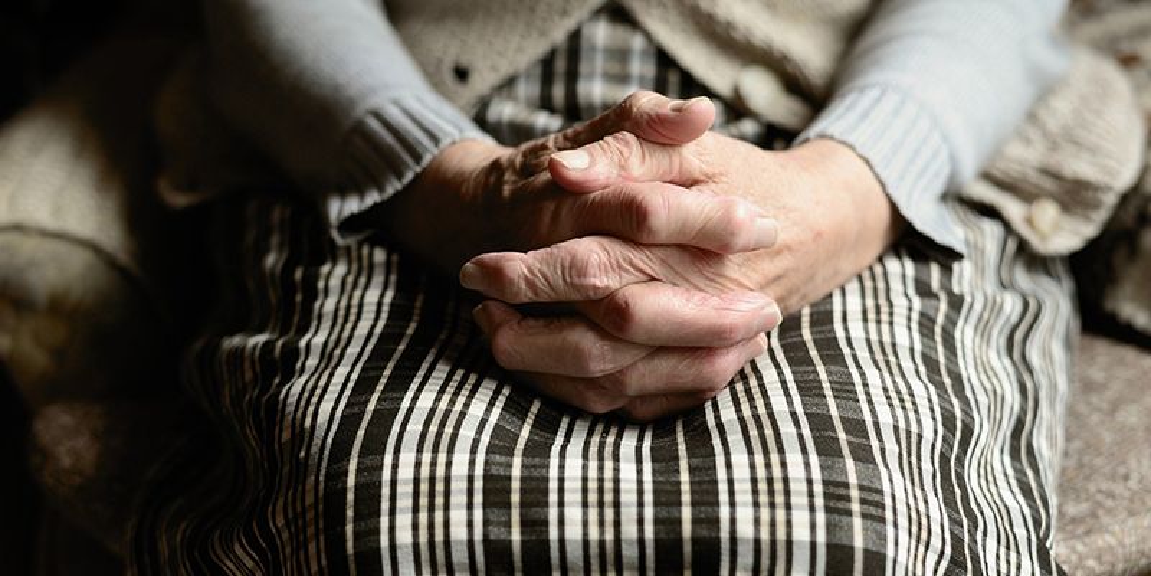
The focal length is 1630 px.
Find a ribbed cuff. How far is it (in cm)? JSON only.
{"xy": [897, 154], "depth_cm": 61.3}
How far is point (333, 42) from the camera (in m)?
0.647
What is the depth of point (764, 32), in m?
0.667
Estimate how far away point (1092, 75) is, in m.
0.719
